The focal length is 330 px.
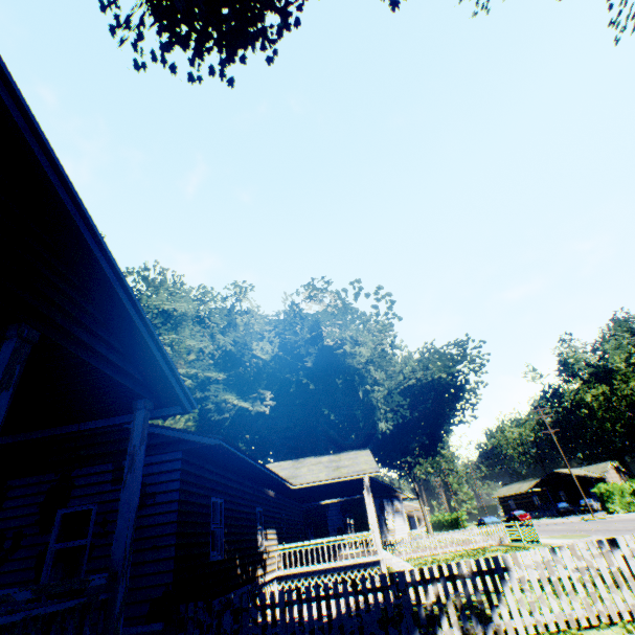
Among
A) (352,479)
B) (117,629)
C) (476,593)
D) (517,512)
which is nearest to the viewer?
(117,629)

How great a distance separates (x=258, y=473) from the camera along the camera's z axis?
12.8 m

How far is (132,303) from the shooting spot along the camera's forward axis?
491cm

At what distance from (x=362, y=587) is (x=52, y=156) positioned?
351 inches

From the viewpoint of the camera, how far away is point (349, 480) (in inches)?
713

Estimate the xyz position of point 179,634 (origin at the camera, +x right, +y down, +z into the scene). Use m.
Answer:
(-2.84, 6.53, 6.73)

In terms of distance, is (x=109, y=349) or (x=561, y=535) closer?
(x=109, y=349)

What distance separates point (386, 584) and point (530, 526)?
19.3 metres

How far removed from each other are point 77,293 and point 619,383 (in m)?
67.7

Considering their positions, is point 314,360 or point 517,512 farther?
point 517,512

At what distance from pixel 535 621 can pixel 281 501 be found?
14967mm

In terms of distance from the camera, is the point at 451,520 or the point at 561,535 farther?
the point at 451,520

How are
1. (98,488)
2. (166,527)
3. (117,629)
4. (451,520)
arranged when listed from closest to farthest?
1. (117,629)
2. (166,527)
3. (98,488)
4. (451,520)

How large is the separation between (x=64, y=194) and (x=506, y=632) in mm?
10482

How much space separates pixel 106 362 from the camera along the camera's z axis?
490cm

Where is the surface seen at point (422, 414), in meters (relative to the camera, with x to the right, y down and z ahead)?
(8.69, 8.18, 27.77)

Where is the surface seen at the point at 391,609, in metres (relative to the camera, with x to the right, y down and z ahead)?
(1.48, 5.84, 6.59)

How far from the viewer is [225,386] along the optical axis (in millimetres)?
24200

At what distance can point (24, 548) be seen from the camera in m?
7.83

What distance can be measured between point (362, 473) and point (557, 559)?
1044 centimetres

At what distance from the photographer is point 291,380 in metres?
26.7

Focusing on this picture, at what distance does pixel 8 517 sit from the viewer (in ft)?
27.1

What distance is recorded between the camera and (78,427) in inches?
243
